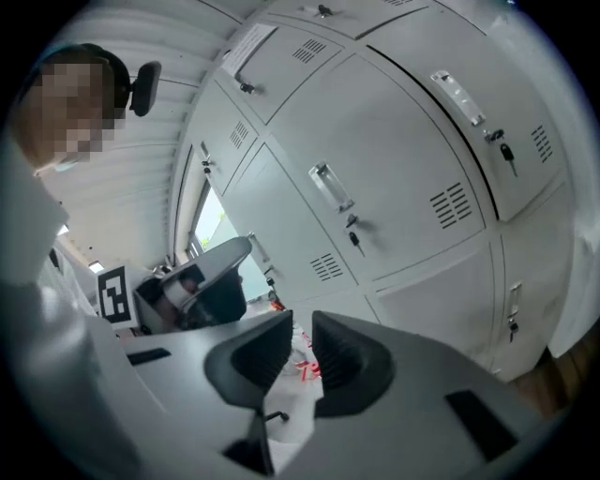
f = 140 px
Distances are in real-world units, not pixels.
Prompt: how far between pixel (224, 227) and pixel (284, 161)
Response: 196.8 cm

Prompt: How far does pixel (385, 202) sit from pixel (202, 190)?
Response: approx 248.5 cm

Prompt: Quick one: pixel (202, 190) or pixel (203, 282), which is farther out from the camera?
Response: Pixel (202, 190) lies farther out.

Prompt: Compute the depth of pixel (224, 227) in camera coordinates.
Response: Close to 192.8 cm.

